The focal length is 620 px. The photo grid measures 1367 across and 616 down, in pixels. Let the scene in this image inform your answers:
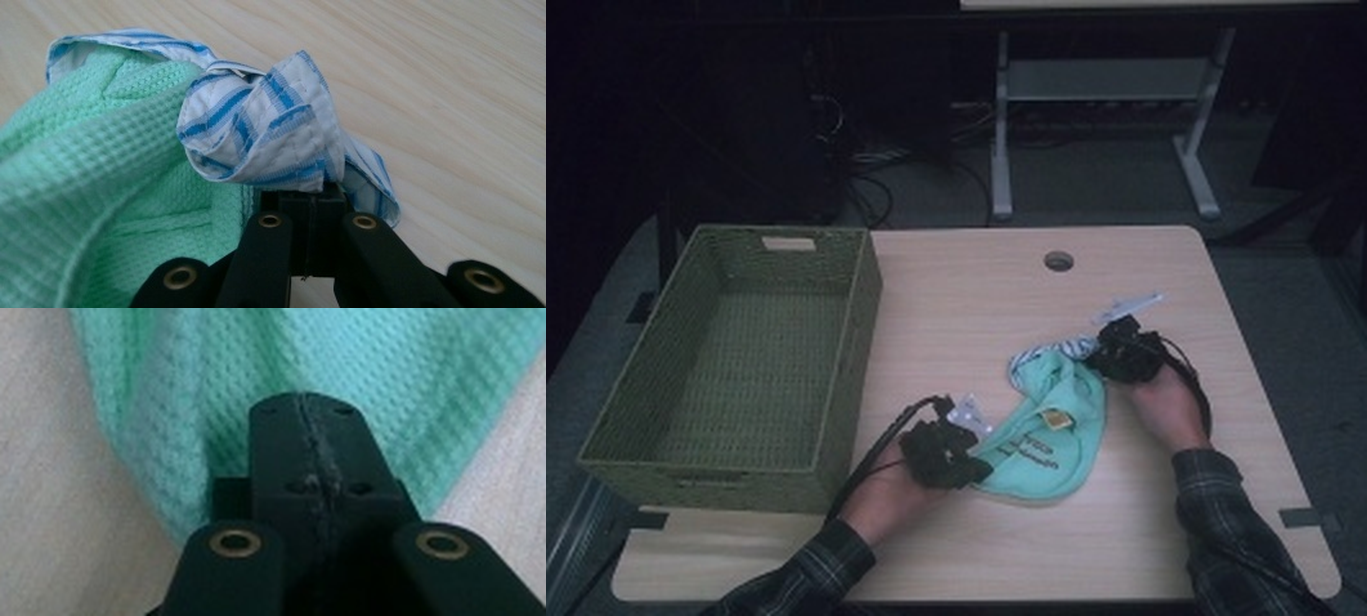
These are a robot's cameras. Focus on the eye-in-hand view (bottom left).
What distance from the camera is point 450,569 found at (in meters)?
0.068

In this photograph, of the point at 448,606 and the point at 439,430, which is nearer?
the point at 448,606

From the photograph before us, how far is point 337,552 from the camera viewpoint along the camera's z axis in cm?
7.8

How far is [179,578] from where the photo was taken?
0.213ft

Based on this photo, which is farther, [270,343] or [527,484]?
[527,484]

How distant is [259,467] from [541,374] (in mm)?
77

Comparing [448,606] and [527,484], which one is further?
[527,484]

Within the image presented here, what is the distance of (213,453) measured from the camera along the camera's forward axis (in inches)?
3.77

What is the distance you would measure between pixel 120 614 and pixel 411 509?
5.4 centimetres

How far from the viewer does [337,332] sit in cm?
10.4

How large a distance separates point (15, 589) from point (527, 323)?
0.362ft

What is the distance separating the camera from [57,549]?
10.6 cm

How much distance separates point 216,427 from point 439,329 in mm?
45

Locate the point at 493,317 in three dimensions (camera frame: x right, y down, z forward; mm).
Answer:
(42, -27, 116)

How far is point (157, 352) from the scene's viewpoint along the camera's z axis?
0.300 feet

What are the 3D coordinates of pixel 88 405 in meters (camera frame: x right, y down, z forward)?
(-0.034, -0.011, 0.112)

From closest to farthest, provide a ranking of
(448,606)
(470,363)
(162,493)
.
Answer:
(448,606), (162,493), (470,363)

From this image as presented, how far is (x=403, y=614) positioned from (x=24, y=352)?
0.083m

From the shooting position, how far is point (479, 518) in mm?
118

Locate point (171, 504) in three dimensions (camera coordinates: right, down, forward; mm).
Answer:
(-14, 6, 87)

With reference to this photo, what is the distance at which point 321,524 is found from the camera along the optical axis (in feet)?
0.254

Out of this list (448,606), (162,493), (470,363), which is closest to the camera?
(448,606)
